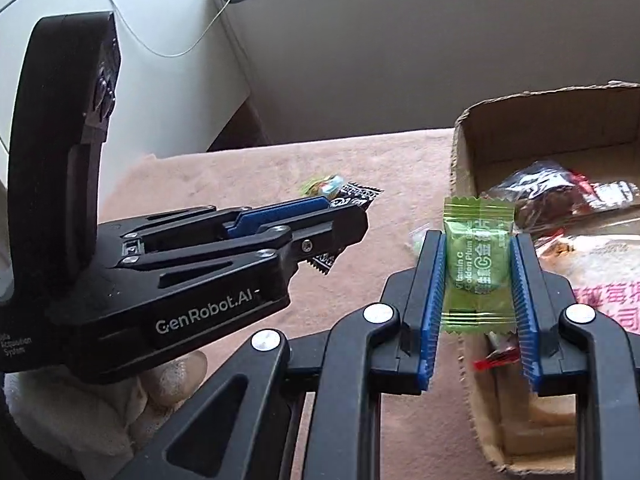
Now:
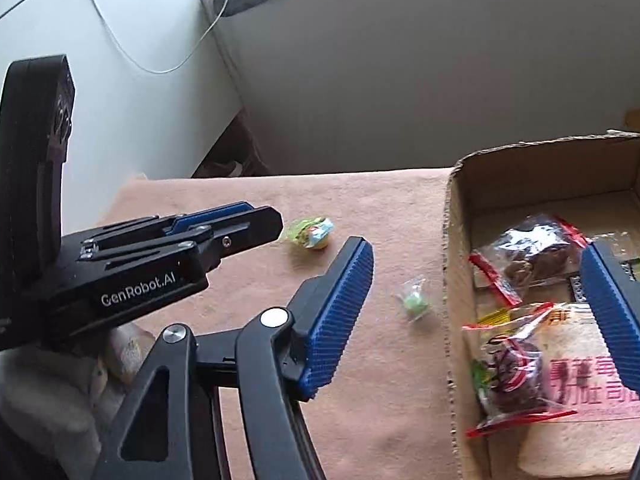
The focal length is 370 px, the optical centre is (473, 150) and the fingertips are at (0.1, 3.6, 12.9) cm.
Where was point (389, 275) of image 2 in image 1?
[397, 225]
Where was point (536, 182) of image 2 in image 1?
[540, 133]
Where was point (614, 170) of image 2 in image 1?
[616, 122]
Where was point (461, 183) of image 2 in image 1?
[467, 132]
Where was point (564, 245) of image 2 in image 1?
[570, 187]
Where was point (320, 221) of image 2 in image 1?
[329, 179]
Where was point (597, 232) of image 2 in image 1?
[601, 179]
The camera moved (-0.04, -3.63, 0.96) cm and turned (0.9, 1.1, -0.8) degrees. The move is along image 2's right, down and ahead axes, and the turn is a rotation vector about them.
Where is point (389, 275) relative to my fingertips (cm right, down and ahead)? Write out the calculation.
In image 1: (397, 225)
Lens distortion: too large to triangulate
Estimated depth ≈ 28.4 cm
Right of the camera ≈ -6.8 cm
Down from the camera ≈ 10.2 cm
From the fingertips = (right, down, depth) - fingertips = (-6.8, 10.2, 28.4) - (0.1, 3.6, 12.9) = (-6.9, 6.6, 15.5) cm
Between the fingers? no
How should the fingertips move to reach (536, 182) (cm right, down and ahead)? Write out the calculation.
In image 1: (540, 133)
Lens distortion: small
Corrected for the turn = (540, 133) rotated by (-0.9, -1.1, 0.8) degrees = (533, 140)
Disparity in y = 140 - 182 = -42 px
Pixels from centre = 140 - 150 = -10 px
Depth = (focal length · move down - pixels from centre · move ahead) / disparity = (370 · (-3.63) - (-10) · 0.96) / (-42) = (-1343.1 - (-9.6)) / (-42) = -1333.5 / (-42) = 31.8 cm
Right of the camera = (x - centre x) · depth / focal length = (536 - 473) · 31.8 / 370 = 5.4 cm
Down from the camera = (y - centre y) · depth / focal length = (182 - 150) · 31.8 / 370 = 2.8 cm
From the fingertips = (right, down, depth) - fingertips = (5.4, 2.8, 31.8) - (0.1, 3.6, 12.9) = (5.3, -0.8, 18.9) cm
Between the fingers? no
